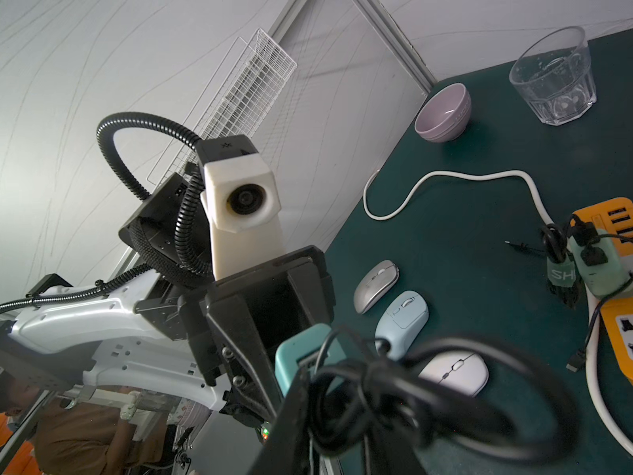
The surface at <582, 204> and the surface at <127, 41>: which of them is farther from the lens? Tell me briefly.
the surface at <127, 41>
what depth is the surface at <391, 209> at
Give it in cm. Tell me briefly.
Close to 60.4 centimeters.
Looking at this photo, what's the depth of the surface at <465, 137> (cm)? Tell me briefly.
The surface at <465, 137> sits about 52.4 centimeters away.
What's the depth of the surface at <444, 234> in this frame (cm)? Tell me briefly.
About 44.6 centimeters.
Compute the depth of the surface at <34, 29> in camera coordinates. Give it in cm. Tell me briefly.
50.4 centimeters, roughly.
